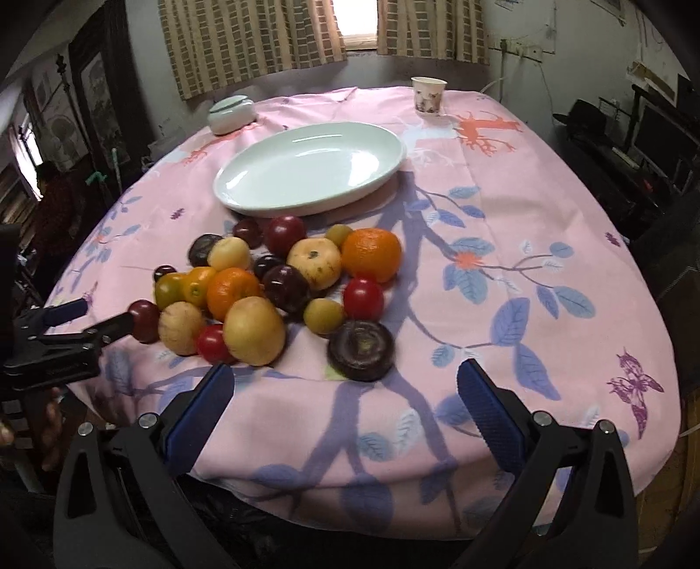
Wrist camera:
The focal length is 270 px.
Q1. What's the camera's distance to the spot at pixel 519,185? Measure in mm. No need to be exact.
A1. About 270 millimeters.

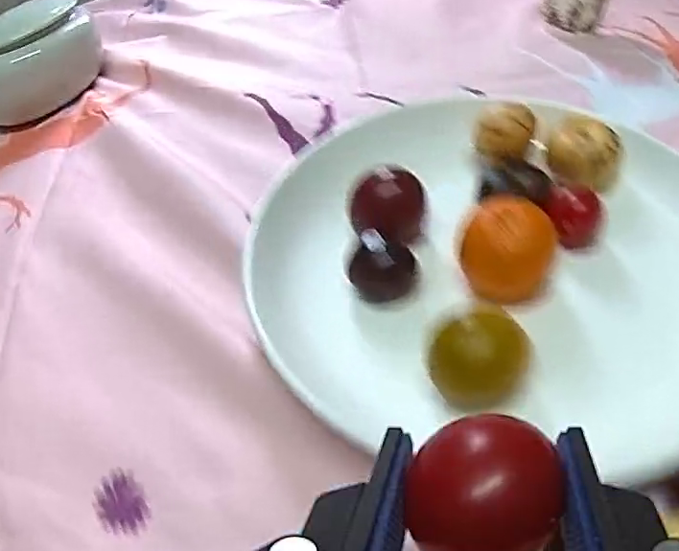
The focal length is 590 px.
Q2. What's the camera's distance to the spot at pixel 438,383? Measure in mm. No need to be exact.
A2. About 218 millimeters.

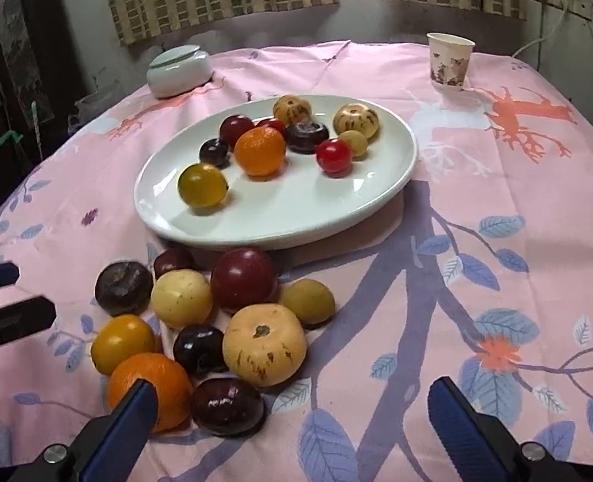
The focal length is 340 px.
Q3. What's the camera's distance to the spot at pixel 245,409? Measure in mm. No need to be exact.
A3. About 139 millimeters.

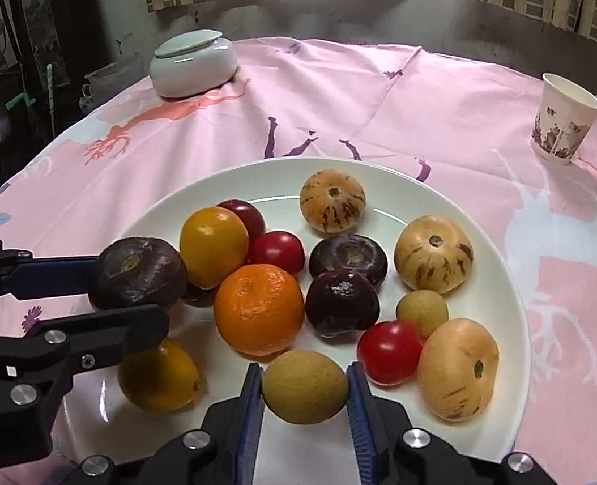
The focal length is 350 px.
Q4. What's the camera's distance to the spot at pixel 148,32? Measure in mm. No need to be exact.
A4. About 1193 millimeters.

